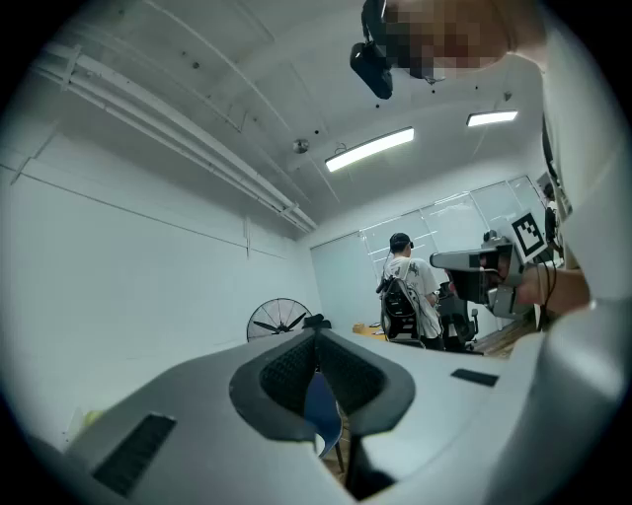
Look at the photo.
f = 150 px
does the spot at (291, 126) sit further than 0.84m away from the lens
Format: JSON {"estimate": true}
Camera distance of the spot at (348, 294), in meters? Round it. Format: JSON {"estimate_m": 2.6}
Determine the distance from the spot at (386, 166) to the spot at (291, 126). Answer in meters. Round it. Format: JSON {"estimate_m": 2.1}
Does the spot at (415, 161) fall at a range of less than 6m from the camera? Format: JSON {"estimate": true}
i need the depth for the spot at (265, 162)
Answer in meters. Round it. Format: JSON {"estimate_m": 2.3}
Next: depth of the spot at (386, 166) minus depth of the spot at (268, 317). Answer in meters. Round it. Format: JSON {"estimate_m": 1.2}
